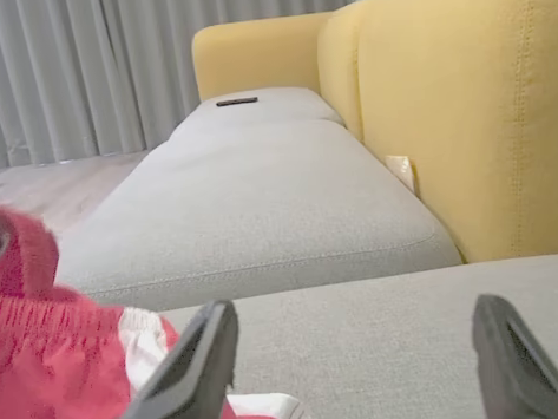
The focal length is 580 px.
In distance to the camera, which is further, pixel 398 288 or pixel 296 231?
pixel 296 231

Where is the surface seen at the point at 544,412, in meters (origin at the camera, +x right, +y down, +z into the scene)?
(0.036, 0.027, 0.073)

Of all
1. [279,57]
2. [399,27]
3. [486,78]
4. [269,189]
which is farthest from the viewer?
[279,57]

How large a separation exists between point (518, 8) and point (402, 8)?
0.552 meters

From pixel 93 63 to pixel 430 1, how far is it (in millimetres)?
3261

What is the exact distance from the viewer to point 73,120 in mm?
3932

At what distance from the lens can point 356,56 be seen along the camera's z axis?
1745 mm

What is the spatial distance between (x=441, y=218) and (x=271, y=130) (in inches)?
27.56

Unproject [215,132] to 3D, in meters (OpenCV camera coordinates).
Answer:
(-0.160, -0.194, 1.558)

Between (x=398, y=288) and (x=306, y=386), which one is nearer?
(x=306, y=386)

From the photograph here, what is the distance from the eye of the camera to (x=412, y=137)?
3.473 ft

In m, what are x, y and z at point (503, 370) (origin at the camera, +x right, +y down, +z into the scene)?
(0.033, 0.024, 0.081)

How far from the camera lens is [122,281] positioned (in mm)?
725

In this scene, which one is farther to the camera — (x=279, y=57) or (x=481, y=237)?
(x=279, y=57)

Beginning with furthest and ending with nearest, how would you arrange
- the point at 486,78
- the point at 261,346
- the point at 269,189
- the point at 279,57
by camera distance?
the point at 279,57, the point at 269,189, the point at 486,78, the point at 261,346

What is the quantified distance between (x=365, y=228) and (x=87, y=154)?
3514 mm

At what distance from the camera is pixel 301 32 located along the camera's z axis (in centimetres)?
290.5

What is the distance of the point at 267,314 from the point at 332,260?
0.245 metres

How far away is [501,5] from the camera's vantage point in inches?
24.95

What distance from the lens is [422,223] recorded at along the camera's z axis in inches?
30.39

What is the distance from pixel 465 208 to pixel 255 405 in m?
0.530

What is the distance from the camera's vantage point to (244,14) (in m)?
3.788

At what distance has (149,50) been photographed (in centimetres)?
383.4
